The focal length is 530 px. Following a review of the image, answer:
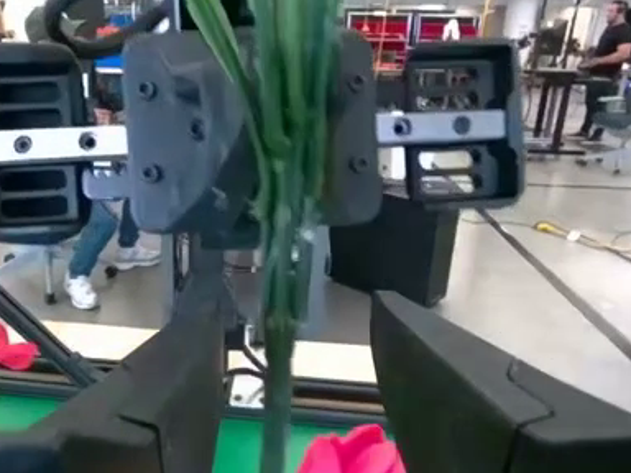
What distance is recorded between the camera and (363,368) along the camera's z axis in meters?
0.782

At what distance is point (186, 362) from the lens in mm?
72

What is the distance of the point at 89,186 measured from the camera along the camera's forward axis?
0.156 metres

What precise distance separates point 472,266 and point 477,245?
0.404 meters

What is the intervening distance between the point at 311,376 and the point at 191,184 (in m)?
0.637

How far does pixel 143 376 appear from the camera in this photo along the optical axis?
0.219ft

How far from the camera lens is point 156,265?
3.101 meters

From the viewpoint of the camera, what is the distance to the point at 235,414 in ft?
2.172

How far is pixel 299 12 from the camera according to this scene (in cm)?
9.7

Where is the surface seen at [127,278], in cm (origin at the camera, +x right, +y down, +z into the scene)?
(-107.8, 24.0, 291.5)

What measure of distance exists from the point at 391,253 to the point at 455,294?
56.1 cm

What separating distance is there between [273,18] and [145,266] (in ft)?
10.312

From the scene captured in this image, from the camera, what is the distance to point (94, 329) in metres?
0.801

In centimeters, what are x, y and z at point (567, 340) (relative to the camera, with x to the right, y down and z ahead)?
(121.4, 50.9, 280.1)

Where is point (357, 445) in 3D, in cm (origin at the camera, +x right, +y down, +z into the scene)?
(1.3, 7.1, 18.4)

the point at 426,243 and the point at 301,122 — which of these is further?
the point at 426,243

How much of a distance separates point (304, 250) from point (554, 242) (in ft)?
14.379

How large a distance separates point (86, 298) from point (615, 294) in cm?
299.2

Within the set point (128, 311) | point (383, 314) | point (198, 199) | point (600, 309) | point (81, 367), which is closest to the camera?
point (383, 314)

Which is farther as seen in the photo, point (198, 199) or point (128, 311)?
point (128, 311)

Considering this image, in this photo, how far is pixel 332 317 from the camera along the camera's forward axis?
2710 millimetres

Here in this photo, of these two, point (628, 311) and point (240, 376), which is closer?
point (240, 376)

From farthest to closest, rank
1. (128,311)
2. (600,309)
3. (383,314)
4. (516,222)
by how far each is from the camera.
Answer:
(516,222) → (600,309) → (128,311) → (383,314)
